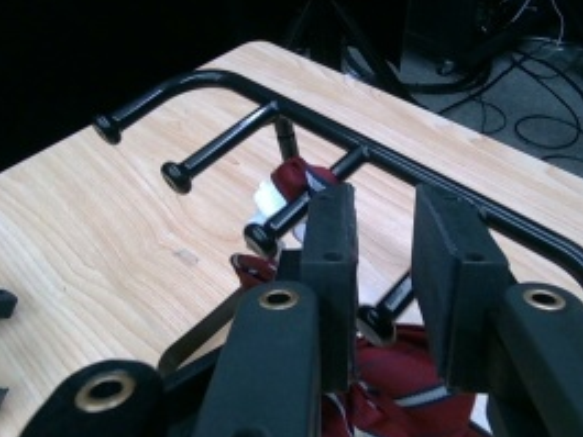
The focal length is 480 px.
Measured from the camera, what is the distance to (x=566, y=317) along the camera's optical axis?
0.063 m

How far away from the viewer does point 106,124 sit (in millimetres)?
191

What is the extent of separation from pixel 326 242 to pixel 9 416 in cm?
32.5

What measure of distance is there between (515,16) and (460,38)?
0.321 meters

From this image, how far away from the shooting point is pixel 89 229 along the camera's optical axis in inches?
16.80

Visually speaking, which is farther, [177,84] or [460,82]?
[460,82]

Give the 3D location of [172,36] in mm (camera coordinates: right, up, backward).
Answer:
(-290, 453, -1210)

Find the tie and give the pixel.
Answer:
[397, 407]

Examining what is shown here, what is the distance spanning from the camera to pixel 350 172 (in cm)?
15.7

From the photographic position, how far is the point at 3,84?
39.08 inches

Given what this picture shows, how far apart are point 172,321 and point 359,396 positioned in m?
0.179

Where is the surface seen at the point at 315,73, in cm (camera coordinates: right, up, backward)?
(2.9, 16.8, -54.8)

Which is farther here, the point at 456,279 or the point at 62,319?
the point at 62,319

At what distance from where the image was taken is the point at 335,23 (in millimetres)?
1455

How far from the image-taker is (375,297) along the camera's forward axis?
338 mm

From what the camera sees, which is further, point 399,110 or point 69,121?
point 69,121

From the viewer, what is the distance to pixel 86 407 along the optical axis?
58 mm

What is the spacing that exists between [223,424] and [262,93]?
156 millimetres
